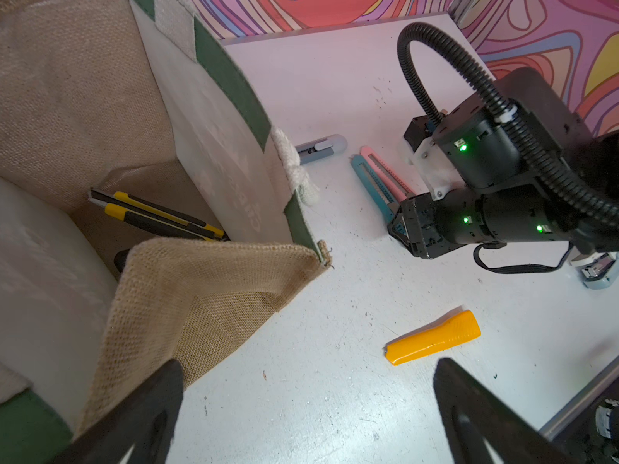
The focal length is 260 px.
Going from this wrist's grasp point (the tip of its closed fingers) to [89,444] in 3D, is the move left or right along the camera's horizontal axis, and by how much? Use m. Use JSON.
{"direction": "left", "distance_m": 0.050}

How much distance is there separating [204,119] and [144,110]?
97mm

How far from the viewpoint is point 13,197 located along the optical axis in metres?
0.214

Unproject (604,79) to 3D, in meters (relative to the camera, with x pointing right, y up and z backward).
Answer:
(0.542, 0.262, -0.474)

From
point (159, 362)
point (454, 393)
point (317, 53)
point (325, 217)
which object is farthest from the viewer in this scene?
point (317, 53)

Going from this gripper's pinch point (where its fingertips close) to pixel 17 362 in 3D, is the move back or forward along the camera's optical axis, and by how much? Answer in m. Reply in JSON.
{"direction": "forward", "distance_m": 0.022}

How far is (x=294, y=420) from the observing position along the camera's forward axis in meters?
0.298

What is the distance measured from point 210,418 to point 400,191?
378 millimetres

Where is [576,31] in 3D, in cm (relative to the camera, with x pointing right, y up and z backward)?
(50.8, 35.8, -49.0)

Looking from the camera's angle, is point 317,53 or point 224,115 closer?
point 224,115

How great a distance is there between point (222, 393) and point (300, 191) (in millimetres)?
260

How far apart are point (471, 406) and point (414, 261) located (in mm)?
330

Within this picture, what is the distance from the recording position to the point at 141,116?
0.268 metres

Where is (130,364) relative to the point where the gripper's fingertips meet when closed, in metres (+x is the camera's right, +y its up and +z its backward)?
(-0.080, -0.007, -0.021)

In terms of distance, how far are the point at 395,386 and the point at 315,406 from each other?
10.5 centimetres

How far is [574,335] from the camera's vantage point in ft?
1.316

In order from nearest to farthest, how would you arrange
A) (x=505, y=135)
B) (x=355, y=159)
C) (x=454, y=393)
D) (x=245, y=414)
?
(x=454, y=393) < (x=505, y=135) < (x=245, y=414) < (x=355, y=159)

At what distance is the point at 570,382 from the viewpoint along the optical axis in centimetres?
37.5

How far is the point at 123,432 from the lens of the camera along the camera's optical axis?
2.62 inches

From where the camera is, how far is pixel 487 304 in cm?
38.9

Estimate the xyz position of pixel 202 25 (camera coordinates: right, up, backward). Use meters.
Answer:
(-0.065, 0.118, -0.155)

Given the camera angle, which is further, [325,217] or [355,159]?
[355,159]

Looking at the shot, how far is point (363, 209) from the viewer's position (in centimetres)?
39.8

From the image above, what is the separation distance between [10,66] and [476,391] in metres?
0.296

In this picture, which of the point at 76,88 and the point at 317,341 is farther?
the point at 317,341

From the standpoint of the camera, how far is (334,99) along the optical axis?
45.5cm

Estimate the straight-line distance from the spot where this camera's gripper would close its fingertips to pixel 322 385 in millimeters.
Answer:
251
